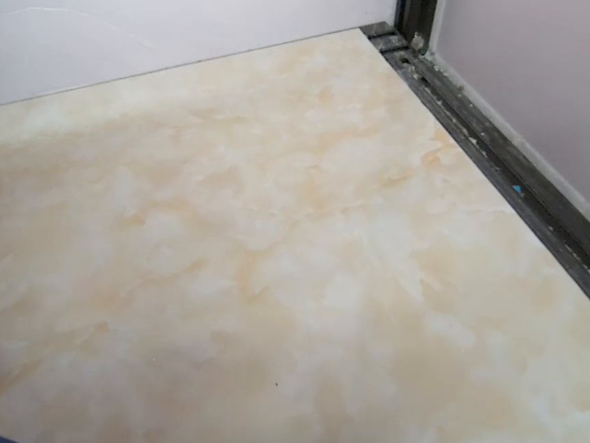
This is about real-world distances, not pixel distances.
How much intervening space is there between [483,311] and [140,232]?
0.208 meters

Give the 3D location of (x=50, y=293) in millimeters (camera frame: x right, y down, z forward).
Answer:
(-145, 40, 262)

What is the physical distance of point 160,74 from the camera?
43.2 centimetres

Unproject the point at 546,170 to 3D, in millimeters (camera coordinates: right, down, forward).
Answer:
(199, -36, 377)

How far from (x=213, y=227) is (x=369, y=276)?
0.103 m

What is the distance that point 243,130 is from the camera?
0.363 metres

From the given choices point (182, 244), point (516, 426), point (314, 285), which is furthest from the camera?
point (182, 244)

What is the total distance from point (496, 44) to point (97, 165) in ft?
1.121

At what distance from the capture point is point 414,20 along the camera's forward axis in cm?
48.4

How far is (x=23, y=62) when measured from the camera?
0.417m

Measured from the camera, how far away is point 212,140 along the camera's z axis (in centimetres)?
35.6

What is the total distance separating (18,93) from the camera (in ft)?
1.410

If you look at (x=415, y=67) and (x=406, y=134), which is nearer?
(x=406, y=134)

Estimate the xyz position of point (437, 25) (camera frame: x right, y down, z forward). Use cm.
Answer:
(14.0, -18.0, 47.6)

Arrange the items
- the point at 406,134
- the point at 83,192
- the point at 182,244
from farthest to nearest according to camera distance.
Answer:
the point at 406,134, the point at 83,192, the point at 182,244

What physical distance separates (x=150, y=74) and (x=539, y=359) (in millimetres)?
379

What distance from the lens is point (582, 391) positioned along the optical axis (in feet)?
0.709

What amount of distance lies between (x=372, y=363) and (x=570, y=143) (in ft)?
0.787

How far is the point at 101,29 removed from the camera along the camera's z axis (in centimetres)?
42.2

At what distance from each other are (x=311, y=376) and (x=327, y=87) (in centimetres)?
24.9

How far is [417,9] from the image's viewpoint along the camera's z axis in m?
0.479

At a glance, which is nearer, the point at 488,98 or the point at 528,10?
the point at 528,10

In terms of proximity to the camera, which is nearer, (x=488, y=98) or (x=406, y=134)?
(x=406, y=134)
